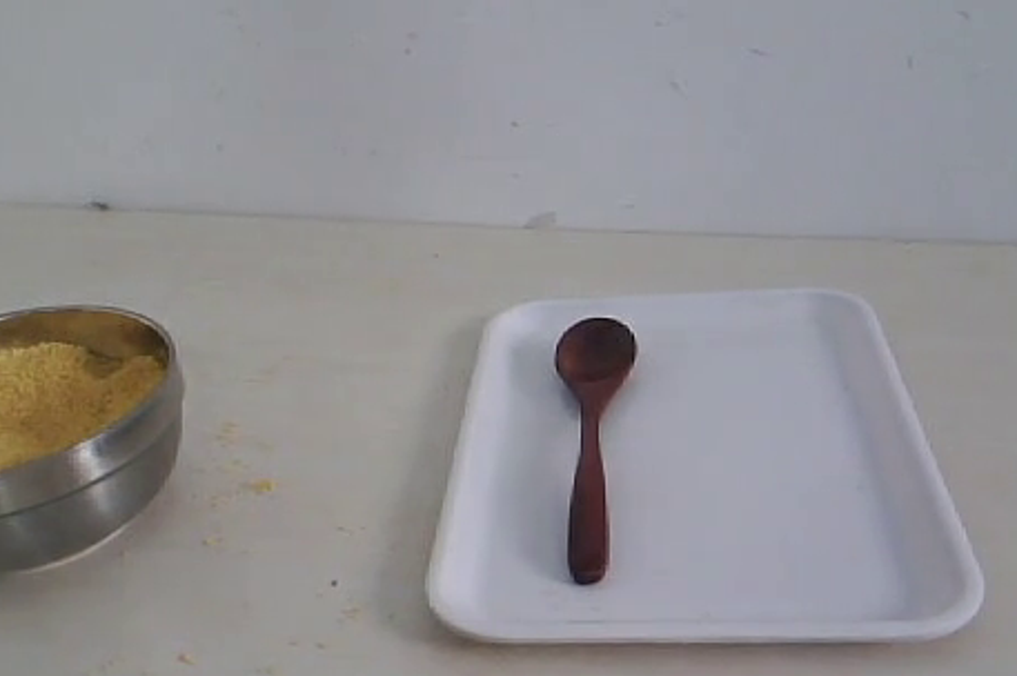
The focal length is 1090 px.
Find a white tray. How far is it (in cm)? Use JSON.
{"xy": [779, 503], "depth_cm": 44.4}
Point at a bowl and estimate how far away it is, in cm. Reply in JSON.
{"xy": [34, 514], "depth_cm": 40.1}
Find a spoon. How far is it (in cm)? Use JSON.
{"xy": [597, 350], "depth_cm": 52.8}
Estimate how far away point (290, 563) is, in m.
0.435
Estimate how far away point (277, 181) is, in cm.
72.2
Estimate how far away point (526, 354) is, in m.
0.555
